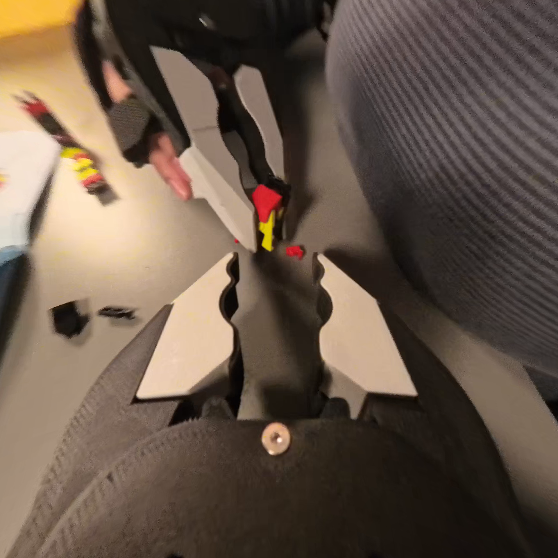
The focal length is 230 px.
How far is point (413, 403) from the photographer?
61 millimetres

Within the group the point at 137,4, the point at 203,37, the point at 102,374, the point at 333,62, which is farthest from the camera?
the point at 333,62

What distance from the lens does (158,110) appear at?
0.104m

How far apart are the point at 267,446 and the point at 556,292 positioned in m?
0.118

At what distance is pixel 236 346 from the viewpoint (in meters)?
0.076

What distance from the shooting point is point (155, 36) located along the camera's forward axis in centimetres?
10.2

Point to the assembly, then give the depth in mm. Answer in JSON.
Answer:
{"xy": [267, 208], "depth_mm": 133}

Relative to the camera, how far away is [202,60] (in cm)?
12.9

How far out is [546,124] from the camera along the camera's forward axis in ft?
0.264

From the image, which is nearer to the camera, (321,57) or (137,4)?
(137,4)

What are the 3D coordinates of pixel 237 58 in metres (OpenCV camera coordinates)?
(-0.024, -0.125, 0.133)

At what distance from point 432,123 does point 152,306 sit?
19.4cm

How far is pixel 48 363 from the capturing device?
0.149 metres

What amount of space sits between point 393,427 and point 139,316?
0.161 metres

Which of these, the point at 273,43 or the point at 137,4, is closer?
the point at 137,4

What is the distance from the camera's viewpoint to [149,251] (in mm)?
179

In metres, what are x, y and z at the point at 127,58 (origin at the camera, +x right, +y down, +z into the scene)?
(-0.061, -0.089, 0.094)

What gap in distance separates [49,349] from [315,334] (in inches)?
6.83

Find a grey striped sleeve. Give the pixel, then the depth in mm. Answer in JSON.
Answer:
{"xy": [453, 150], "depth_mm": 108}
